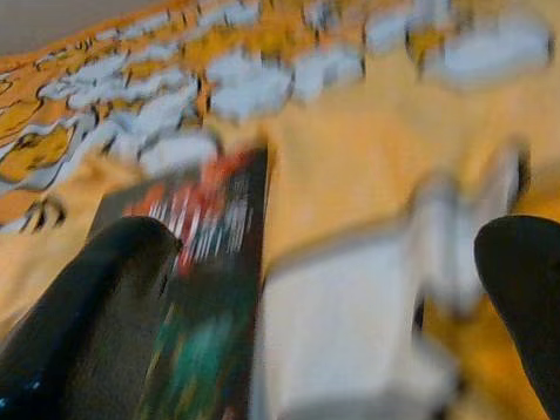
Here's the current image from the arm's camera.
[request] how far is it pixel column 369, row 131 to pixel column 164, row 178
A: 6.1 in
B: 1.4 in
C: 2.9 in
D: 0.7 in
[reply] A
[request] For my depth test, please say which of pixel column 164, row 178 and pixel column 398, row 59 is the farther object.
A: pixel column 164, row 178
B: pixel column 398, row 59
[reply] B
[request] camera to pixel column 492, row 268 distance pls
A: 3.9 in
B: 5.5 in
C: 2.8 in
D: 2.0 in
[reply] A
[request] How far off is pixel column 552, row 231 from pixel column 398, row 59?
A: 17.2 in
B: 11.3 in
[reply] A
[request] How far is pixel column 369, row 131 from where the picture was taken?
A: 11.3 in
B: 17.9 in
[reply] A
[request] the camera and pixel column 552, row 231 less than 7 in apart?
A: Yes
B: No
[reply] A
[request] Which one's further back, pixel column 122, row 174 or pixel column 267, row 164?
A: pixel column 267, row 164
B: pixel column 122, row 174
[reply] B
